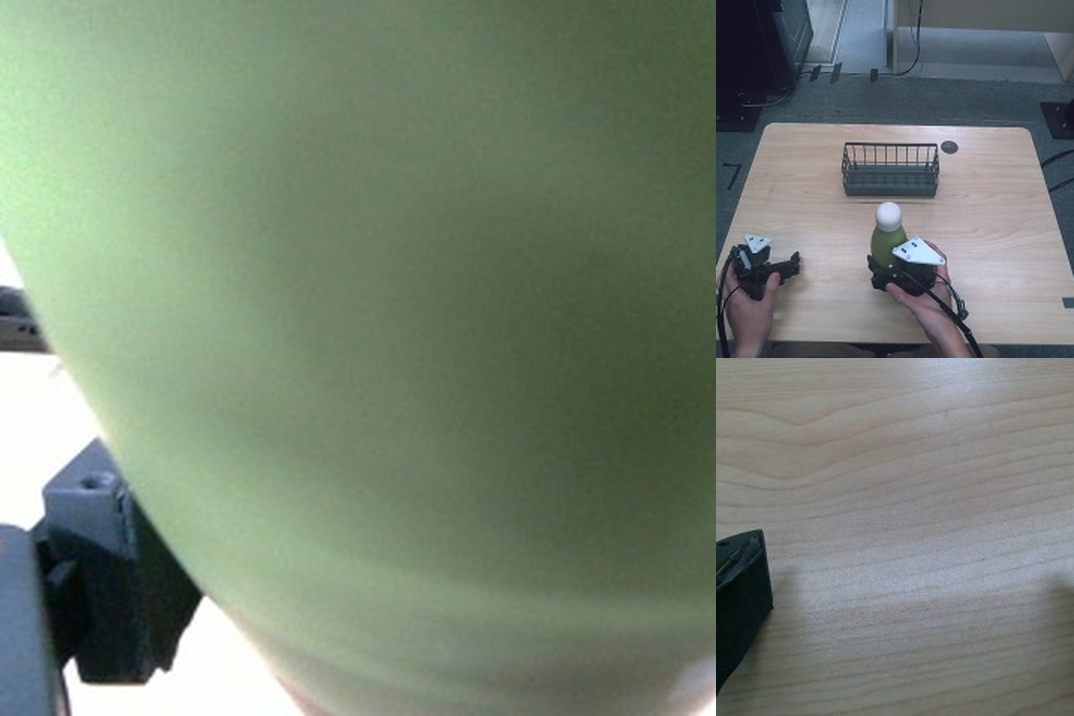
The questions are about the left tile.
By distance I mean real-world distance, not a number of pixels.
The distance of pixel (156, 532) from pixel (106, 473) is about 0.9 cm.
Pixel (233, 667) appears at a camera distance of 17.6 cm.
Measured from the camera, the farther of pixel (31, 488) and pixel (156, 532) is pixel (31, 488).
